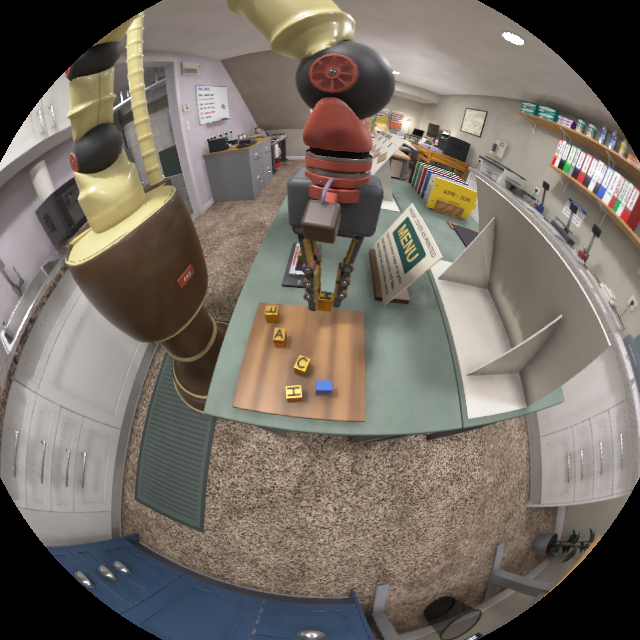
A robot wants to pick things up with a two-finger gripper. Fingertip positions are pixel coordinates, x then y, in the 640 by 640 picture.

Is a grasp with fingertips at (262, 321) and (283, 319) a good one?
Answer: Yes

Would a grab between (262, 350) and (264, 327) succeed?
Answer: No

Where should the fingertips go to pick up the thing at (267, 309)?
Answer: [[262, 317], [283, 318]]

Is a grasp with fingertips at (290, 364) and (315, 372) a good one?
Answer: Yes

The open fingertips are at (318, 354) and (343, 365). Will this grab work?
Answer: No

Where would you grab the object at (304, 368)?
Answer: [[290, 363], [315, 373]]

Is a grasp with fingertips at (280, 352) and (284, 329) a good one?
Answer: Yes

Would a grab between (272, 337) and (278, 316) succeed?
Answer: No

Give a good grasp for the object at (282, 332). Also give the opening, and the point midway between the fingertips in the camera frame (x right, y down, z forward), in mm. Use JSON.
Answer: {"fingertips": [[269, 340], [292, 340]], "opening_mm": 39, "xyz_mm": [-64, 34, 346]}

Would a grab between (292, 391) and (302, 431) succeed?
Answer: No

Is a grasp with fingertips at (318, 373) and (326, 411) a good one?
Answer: Yes

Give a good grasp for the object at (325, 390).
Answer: [[321, 374], [324, 410]]

